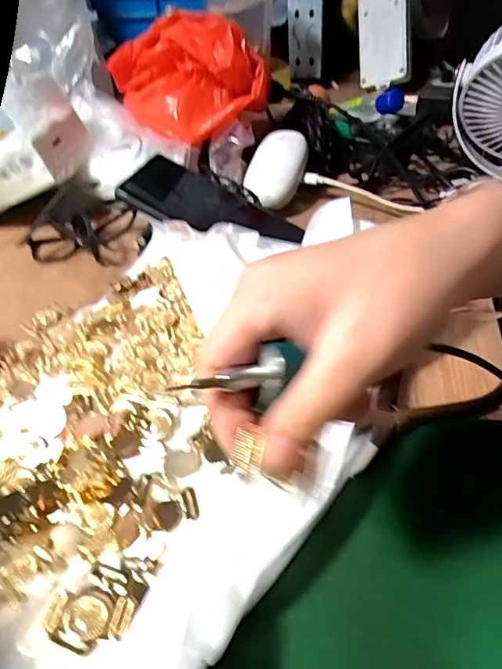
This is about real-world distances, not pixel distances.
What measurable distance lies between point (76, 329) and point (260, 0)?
0.473 meters

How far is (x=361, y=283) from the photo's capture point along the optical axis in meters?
0.171

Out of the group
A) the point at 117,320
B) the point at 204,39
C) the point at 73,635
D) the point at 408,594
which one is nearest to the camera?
the point at 73,635

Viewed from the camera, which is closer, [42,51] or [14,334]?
[14,334]

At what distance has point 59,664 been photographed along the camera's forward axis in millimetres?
220

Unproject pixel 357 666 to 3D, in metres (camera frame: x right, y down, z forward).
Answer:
(0.051, 0.159, 0.241)

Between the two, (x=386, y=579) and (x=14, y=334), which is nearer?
(x=386, y=579)

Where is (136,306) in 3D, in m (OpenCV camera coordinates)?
(-0.095, -0.023, 0.418)

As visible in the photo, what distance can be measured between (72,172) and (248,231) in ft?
0.746

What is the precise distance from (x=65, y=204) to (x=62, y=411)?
0.940 ft

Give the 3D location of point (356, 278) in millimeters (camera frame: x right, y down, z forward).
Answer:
(36, -19, 171)

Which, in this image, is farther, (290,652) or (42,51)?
(42,51)

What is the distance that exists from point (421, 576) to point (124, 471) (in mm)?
174

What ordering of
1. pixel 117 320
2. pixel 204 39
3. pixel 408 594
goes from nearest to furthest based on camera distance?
pixel 408 594 < pixel 117 320 < pixel 204 39

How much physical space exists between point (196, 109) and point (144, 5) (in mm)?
364

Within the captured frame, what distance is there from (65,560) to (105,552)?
20 millimetres

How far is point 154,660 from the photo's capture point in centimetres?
21.7

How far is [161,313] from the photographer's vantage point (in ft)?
1.303

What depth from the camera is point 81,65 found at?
1.859ft

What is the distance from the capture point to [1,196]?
0.499 metres

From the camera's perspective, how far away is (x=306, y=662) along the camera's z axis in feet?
0.796

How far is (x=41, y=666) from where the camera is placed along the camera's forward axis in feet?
0.717

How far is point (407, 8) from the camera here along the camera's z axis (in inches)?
27.31
